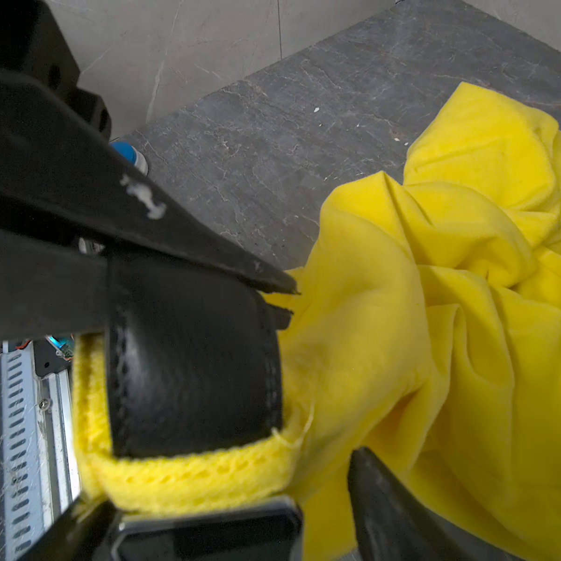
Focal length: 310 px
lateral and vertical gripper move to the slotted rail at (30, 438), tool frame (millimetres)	235 to the left, then 202 down
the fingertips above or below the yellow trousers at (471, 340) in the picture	below
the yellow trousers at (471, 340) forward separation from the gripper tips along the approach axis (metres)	0.13
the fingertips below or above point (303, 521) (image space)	above
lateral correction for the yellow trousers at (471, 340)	right
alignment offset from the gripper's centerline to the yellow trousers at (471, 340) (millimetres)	166 to the right, then 54 down
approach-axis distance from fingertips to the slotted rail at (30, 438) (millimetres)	165
